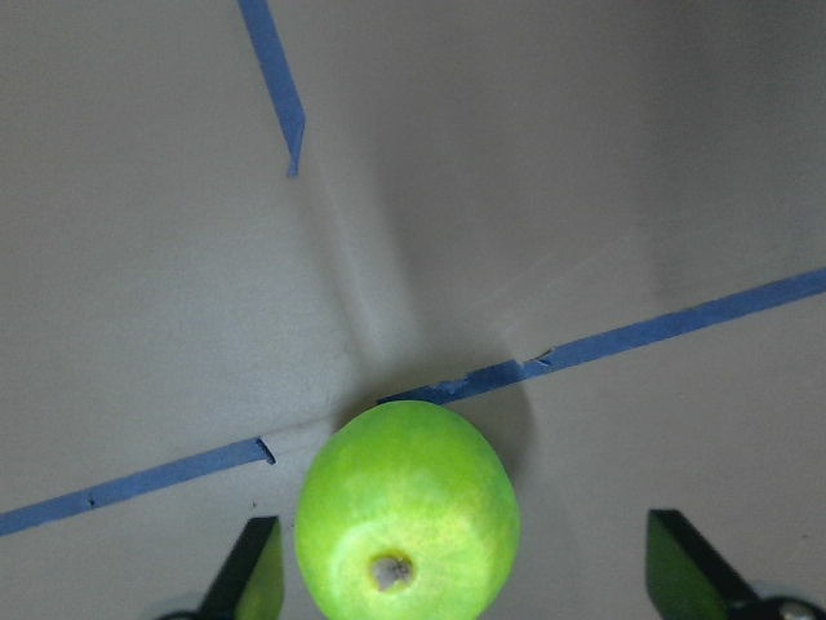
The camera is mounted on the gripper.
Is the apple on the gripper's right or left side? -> From what I can see, left.
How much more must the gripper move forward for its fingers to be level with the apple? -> Something like 1.1 in.
